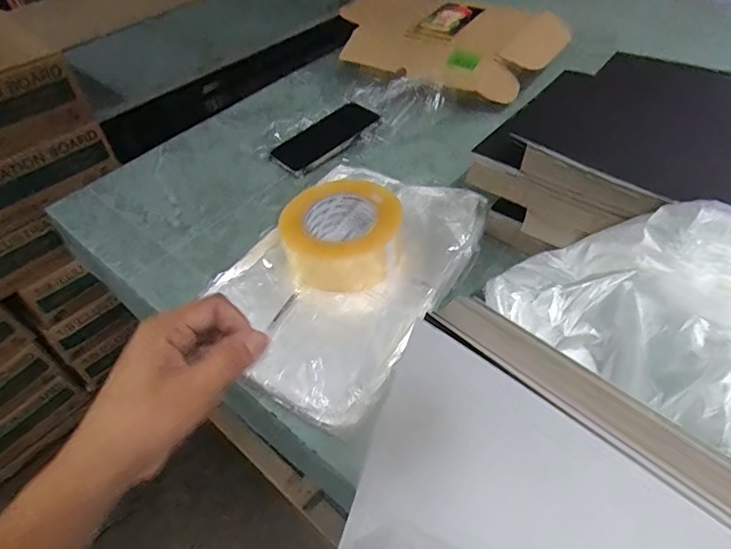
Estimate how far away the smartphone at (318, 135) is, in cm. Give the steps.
Edges: (281, 166), (370, 109)
Real span across the line of sight ≈ 15.7 cm
Span in the image = √((370 - 281)² + (166 - 109)²) = 106 px
Focal length ≈ 490 px
Distance = focal length × real span / span in the image = 490 × 15.7 / 106 = 72.6 cm
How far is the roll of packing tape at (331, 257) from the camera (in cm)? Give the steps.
Edges: (277, 225), (400, 225)
Real span across the line of sight ≈ 13.5 cm
Span in the image = 400 - 277 = 123 px
Distance = focal length × real span / span in the image = 490 × 13.5 / 123 = 53.8 cm
